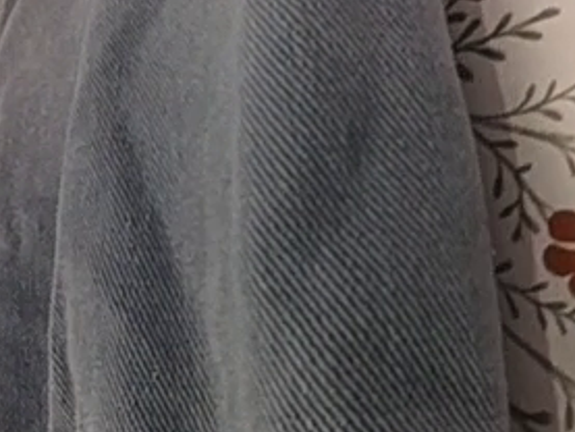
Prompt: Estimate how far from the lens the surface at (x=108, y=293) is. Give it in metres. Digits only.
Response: 0.162

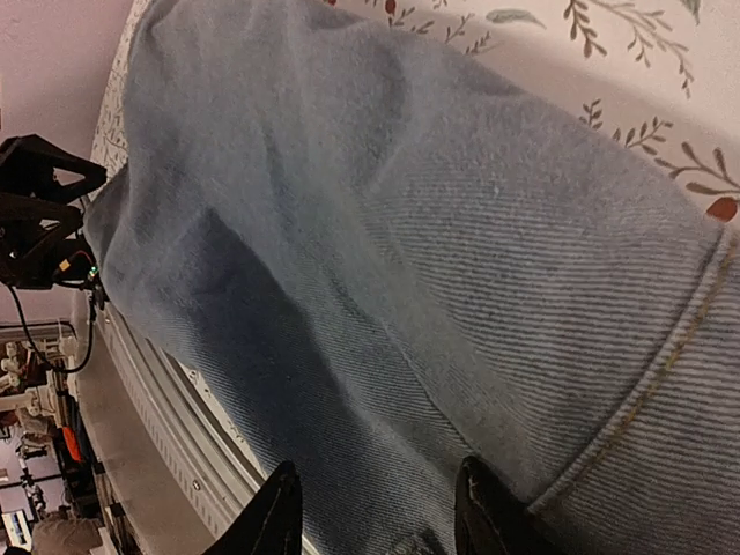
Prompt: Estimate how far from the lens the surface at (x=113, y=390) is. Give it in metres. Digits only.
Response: 0.456

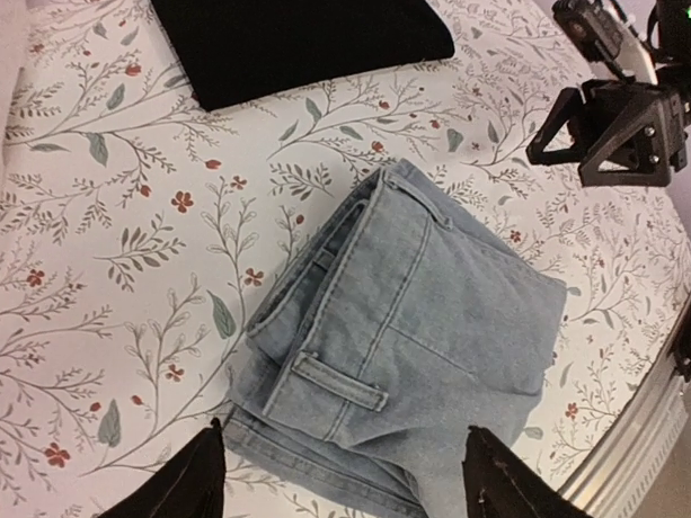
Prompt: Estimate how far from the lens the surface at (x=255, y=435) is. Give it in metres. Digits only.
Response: 0.219

